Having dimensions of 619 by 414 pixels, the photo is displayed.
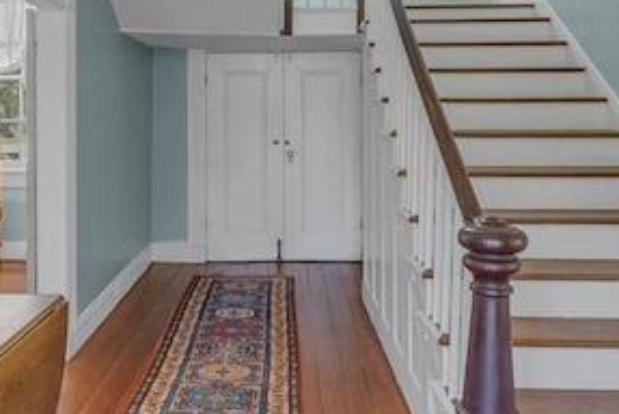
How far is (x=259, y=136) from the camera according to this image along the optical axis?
5215 mm

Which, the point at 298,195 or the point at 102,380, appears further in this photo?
the point at 298,195

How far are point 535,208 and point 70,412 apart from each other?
2194 millimetres

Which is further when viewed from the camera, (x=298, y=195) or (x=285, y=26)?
(x=298, y=195)

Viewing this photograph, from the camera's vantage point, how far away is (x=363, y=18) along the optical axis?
4.16 meters

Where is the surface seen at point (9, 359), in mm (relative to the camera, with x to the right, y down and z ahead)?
(-714, 354, 1503)

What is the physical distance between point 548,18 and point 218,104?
258cm

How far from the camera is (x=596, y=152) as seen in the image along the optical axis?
10.3ft

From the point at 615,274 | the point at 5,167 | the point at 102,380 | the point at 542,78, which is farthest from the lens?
the point at 5,167

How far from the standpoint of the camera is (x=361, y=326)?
12.5 feet

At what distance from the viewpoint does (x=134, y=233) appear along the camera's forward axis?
4.66m

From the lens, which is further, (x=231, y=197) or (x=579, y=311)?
(x=231, y=197)

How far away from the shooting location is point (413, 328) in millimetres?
2701

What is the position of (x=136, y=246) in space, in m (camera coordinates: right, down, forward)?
(-1.31, 0.28, 4.73)

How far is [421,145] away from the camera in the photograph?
2448 mm

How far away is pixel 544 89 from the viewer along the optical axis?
3613 mm

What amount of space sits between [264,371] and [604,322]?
150cm

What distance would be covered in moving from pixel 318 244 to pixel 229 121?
126cm

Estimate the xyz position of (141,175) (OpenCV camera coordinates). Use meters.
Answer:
(-1.32, -0.26, 4.84)

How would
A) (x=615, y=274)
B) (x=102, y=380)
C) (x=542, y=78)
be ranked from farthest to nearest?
(x=542, y=78)
(x=102, y=380)
(x=615, y=274)

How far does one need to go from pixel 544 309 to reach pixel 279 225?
3.06 metres

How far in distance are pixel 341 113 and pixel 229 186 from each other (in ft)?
3.68

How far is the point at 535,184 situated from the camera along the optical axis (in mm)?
2948
